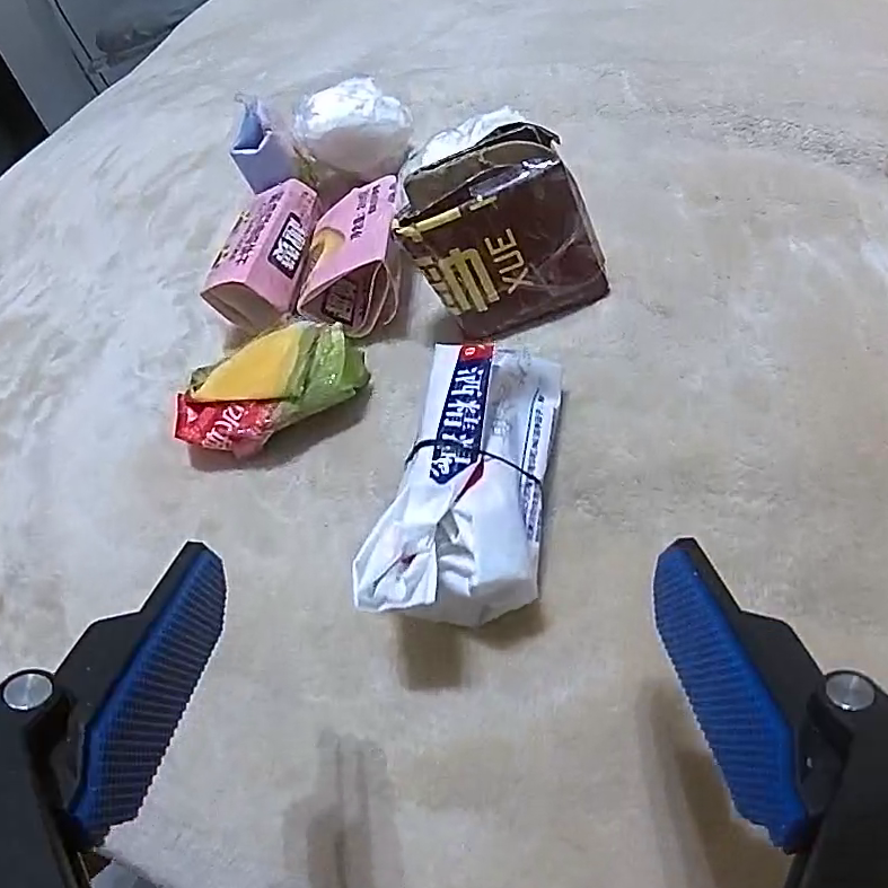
white wrapped packet position in the image ... (471, 493)
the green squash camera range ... not in frame
brown carton (x, y) ... (504, 245)
